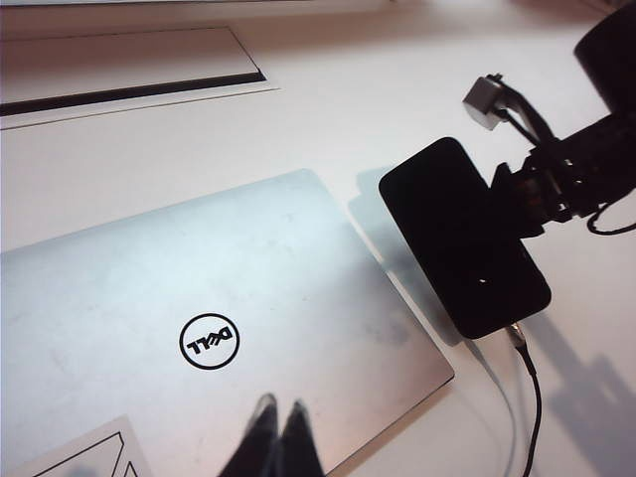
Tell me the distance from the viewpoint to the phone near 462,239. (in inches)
Roughly 14.7 in from the viewpoint.

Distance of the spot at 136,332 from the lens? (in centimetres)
Approximately 29.8 cm.

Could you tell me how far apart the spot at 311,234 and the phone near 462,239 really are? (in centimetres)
About 12.7 cm apart.

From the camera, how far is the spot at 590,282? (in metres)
That's 0.515 m.

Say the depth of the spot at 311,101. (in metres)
It's about 0.522 m away.

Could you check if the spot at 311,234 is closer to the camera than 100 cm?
Yes

